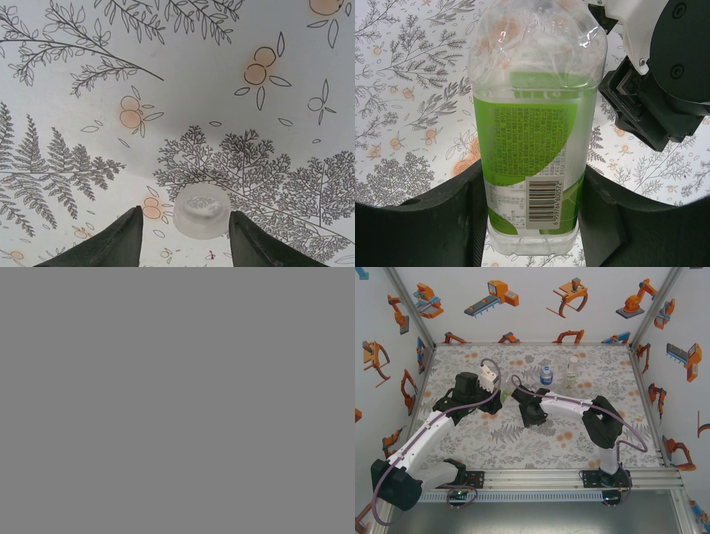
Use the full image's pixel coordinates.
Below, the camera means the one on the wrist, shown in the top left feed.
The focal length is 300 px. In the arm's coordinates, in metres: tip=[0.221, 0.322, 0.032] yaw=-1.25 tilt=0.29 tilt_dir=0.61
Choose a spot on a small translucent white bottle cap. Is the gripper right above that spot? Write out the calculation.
Small translucent white bottle cap: at (201, 211)
Where the gripper would land: (189, 189)
Offset right in the picture ≈ 0.008 m
Offset up in the picture ≈ -0.015 m
Picture right, in the arm's axes = (cos(yaw), sin(yaw)) = (cos(-1.25), sin(-1.25)) = (0.315, -0.949)
Picture up, in the arm's axes = (-sin(yaw), cos(yaw)) = (0.949, 0.315)
Move = offset right × picture right + offset up × picture up = 0.008 × (0.315, -0.949) + (-0.015) × (0.949, 0.315) = (-0.012, -0.012) m
New position = tip + move = (0.221, 0.322) + (-0.012, -0.012) = (0.209, 0.310) m
Length of the move = √((-0.012)² + (-0.012)²) = 0.017 m
Lined up (within 0.02 m)? 0.017 < 0.02, so yes
